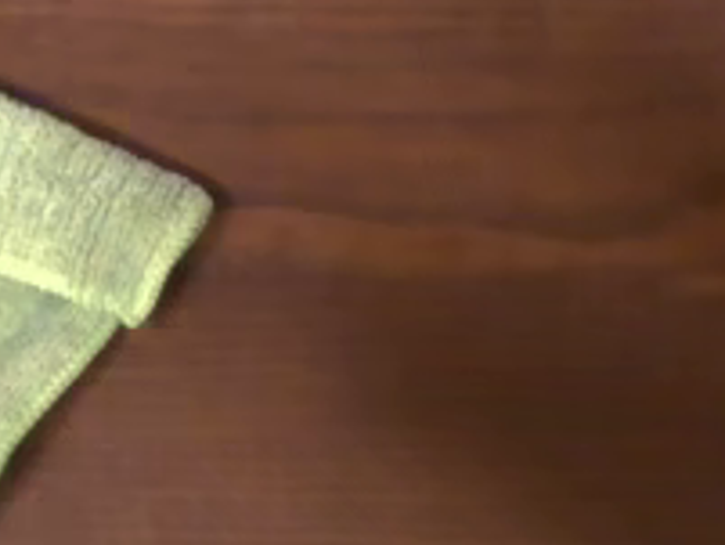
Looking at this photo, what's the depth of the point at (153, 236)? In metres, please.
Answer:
About 0.292 m.
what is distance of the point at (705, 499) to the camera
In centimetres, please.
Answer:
Looks like 30.6 cm.
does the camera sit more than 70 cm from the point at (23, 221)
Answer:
no
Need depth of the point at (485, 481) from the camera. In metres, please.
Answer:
About 0.300 m.
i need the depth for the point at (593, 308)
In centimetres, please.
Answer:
About 32.3 cm.
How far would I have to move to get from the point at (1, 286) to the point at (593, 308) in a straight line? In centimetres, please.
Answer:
Estimated: 15.5 cm.
